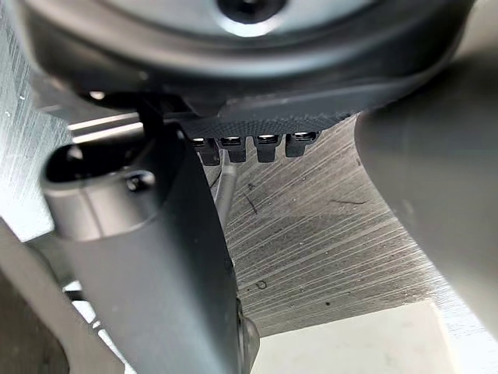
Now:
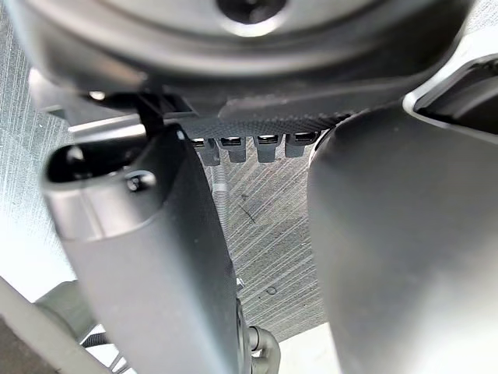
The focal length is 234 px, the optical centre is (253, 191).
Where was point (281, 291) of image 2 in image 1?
[271, 286]
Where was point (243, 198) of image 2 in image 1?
[250, 187]
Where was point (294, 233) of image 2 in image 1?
[294, 231]
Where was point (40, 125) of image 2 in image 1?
hidden
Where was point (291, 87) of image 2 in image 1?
on the gripper
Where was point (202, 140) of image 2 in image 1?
on the gripper
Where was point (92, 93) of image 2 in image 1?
on the gripper
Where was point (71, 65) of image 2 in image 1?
on the gripper
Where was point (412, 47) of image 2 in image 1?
on the gripper
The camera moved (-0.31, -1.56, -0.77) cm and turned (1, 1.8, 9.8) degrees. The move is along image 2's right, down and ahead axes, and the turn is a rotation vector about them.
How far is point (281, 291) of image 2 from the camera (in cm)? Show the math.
Match in image 1: (271, 286)
Lens distortion: small
With the camera's turn undone = (271, 286) rotated by (-1, -1.8, -9.8) degrees = (280, 287)
Shift in y = 287 - 291 = -4 px, too small to triangulate
Estimated depth ≈ 85.9 cm
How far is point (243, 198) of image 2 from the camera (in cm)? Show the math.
Match in image 1: (250, 187)
Lens distortion: small
With the camera's turn undone = (250, 187) rotated by (-1, -1.8, -9.8) degrees = (242, 192)
Shift in y = 192 - 198 = -6 px, too small to triangulate
Estimated depth ≈ 67.7 cm
